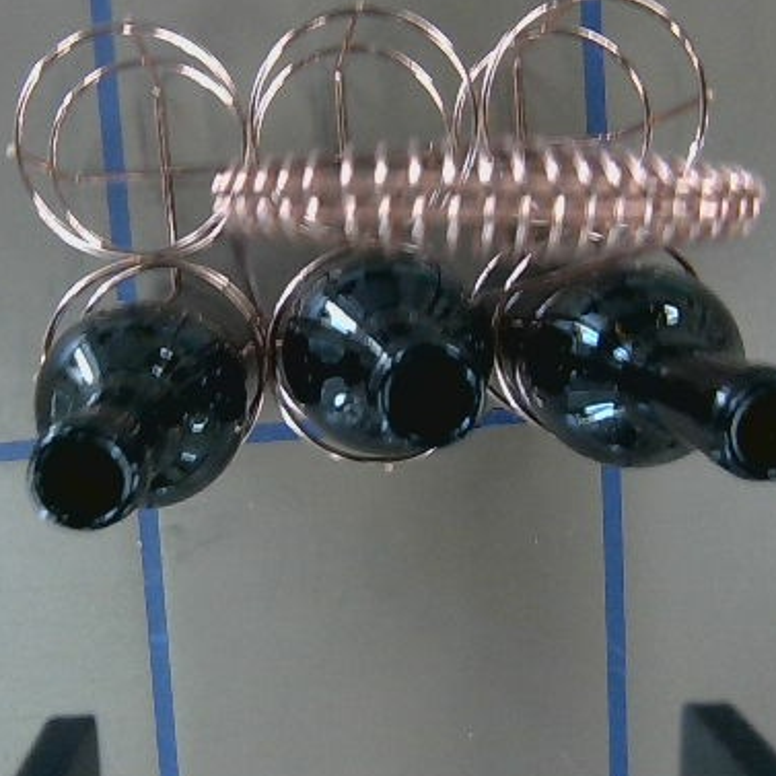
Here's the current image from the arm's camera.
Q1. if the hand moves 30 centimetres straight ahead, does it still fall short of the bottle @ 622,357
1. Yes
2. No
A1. 2.

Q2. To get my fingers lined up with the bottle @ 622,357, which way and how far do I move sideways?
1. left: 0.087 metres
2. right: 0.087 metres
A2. 2.

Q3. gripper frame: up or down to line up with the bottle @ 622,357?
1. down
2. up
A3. 2.

